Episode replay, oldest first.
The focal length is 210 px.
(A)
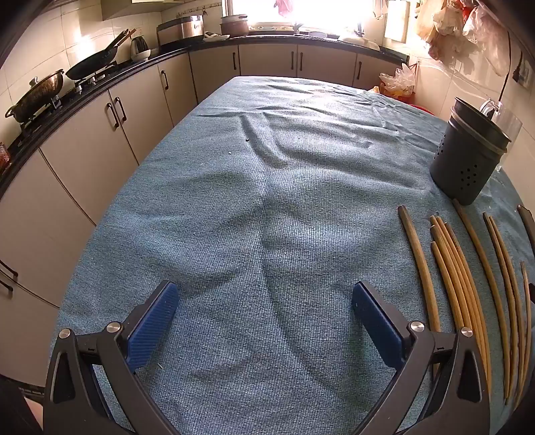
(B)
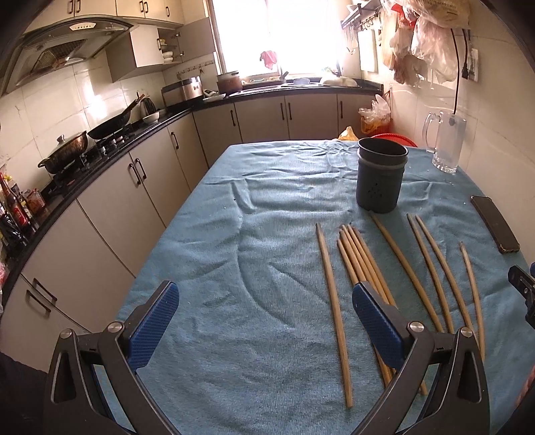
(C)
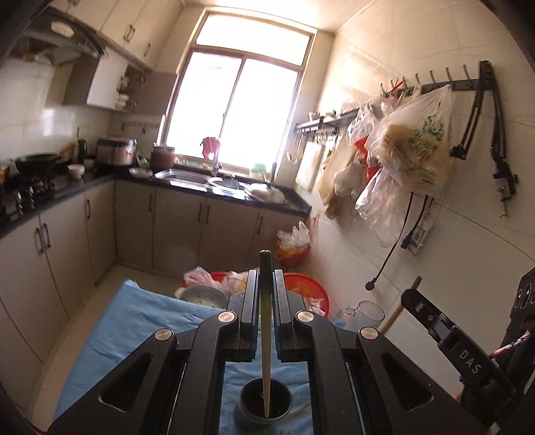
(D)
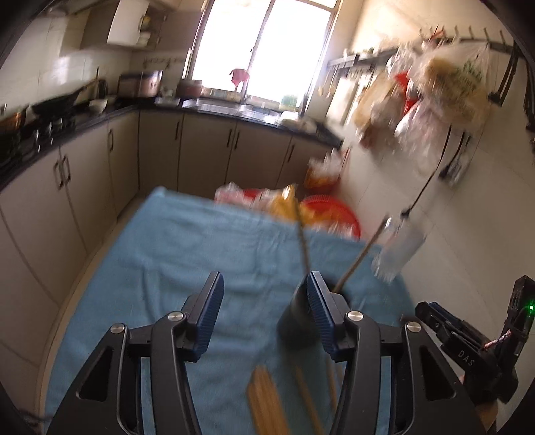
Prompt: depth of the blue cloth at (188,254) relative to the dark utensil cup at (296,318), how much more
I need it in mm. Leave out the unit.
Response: 120

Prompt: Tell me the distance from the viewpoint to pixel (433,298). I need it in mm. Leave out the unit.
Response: 437

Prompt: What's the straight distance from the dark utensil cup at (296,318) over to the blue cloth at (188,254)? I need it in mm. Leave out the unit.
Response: 230

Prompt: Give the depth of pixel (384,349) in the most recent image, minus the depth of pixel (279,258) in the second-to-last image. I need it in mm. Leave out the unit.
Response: -1222

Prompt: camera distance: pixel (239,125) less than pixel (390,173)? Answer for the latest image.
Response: nope

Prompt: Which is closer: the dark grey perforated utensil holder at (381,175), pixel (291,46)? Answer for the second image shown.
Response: dark grey perforated utensil holder at (381,175)

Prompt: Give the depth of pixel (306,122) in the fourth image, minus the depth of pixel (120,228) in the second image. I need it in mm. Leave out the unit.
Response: 520

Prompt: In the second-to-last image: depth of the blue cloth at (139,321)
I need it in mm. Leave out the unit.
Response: 377

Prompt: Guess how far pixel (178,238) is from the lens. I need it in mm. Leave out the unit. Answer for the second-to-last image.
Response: 1403

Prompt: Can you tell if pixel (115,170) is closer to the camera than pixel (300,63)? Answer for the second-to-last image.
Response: yep

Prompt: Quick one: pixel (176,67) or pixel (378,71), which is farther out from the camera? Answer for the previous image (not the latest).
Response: pixel (176,67)

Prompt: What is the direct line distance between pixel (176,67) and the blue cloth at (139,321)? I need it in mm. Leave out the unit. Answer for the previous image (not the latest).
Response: 2017

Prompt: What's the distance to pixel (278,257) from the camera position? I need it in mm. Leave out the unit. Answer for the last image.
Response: 429

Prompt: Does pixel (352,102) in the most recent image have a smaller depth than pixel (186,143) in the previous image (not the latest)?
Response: yep

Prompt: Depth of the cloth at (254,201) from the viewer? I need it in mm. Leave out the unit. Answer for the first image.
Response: 151

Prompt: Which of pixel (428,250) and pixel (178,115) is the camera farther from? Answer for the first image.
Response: pixel (178,115)

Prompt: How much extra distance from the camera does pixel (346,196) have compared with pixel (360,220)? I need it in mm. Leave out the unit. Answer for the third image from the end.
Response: 47

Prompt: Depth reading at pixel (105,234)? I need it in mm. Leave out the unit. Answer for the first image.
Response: 130

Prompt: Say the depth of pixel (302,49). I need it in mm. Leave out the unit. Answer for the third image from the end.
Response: 1393

